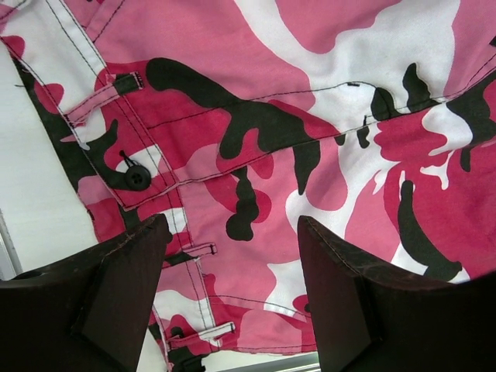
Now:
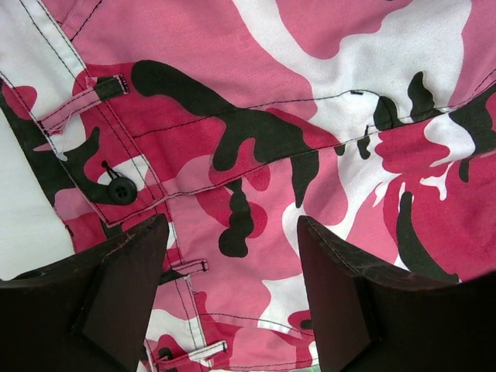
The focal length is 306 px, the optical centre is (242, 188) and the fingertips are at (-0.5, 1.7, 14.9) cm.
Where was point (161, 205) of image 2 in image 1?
[172, 191]
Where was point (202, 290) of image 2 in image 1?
[211, 272]
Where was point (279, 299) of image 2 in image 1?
[284, 283]
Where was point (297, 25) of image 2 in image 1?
[297, 23]
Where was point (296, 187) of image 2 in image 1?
[298, 175]
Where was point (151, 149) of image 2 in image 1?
[164, 139]
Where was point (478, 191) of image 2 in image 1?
[480, 181]
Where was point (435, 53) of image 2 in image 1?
[427, 45]
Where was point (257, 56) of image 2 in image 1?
[259, 52]
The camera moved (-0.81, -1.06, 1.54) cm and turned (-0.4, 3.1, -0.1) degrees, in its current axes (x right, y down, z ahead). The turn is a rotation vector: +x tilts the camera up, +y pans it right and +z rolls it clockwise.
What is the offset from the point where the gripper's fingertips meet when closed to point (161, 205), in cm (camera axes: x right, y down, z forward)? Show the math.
Match in image 1: (172, 191)
Lens distortion: small
Corrected for the turn = (172, 191) rotated by (0.4, -3.1, 0.1) degrees = (154, 189)
Shift in y = 189 − 205 = -16 px
Pixels from centre = 189 − 188 = 1 px
Depth = (focal length × move down − pixels from centre × move ahead) / shift = (306 × (-1.06) − 1 × 1.54) / (-16) = (-324.36 − 1.54) / (-16) = -325.9 / (-16) = 20.4 cm
Right of the camera = (x − centre x) × depth / focal length = (161 − 242) × 20.4 / 306 = -5.4 cm
Down from the camera = (y − centre y) × depth / focal length = (205 − 188) × 20.4 / 306 = 1.1 cm
Offset = (right, down, depth) − fingertips = (-5.4, 1.1, 20.4) − (-0.5, 1.7, 14.9) = (-4.9, -0.6, 5.5) cm
If I closed now, would that point be between the fingertips? no
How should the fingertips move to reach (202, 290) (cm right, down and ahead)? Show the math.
Match in image 1: (211, 272)
Lens distortion: small
Corrected for the turn = (211, 272) rotated by (0.4, -3.1, 0.1) degrees = (194, 270)
Shift in y = 270 − 290 = -20 px
Pixels from centre = 270 − 188 = 82 px
Depth = (focal length × move down − pixels from centre × move ahead) / shift = (306 × (-1.06) − 82 × 1.54) / (-20) = (-324.36 − 126.28) / (-20) = -450.64 / (-20) = 22.5 cm
Right of the camera = (x − centre x) × depth / focal length = (202 − 242) × 22.5 / 306 = -2.9 cm
Down from the camera = (y − centre y) × depth / focal length = (290 − 188) × 22.5 / 306 = 7.5 cm
Offset = (right, down, depth) − fingertips = (-2.9, 7.5, 22.5) − (-0.5, 1.7, 14.9) = (-2.4, 5.8, 7.6) cm
If I closed now, would that point be between the fingertips? no
